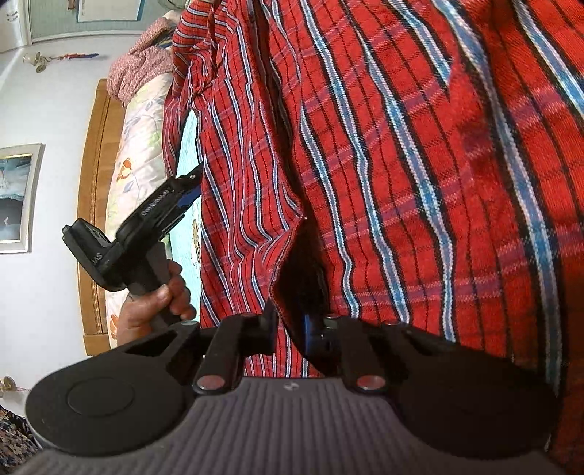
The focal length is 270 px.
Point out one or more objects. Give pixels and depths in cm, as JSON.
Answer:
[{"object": "wooden headboard", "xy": [96, 204], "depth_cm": 113.4}]

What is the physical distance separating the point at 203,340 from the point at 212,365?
0.021 metres

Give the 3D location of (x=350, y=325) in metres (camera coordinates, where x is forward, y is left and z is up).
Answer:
(0.092, -0.020, -0.030)

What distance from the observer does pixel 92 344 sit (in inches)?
40.35

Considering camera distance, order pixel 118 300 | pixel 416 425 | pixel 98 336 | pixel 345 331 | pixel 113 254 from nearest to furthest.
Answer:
1. pixel 416 425
2. pixel 345 331
3. pixel 113 254
4. pixel 118 300
5. pixel 98 336

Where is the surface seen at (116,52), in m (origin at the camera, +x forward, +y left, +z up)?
(1.399, 1.403, 1.480)

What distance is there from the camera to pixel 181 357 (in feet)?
0.221

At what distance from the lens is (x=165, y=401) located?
47mm

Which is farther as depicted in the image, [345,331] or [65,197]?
[65,197]

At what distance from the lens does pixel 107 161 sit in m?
1.179

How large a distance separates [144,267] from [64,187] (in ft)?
4.986

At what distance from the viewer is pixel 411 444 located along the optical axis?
0.037m

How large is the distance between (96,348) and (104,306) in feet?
0.764

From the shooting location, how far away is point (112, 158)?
119.0 centimetres

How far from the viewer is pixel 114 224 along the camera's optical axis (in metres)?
0.795

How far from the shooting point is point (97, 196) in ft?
3.741

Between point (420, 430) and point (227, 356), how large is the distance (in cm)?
5.2

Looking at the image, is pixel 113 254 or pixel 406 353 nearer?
pixel 406 353
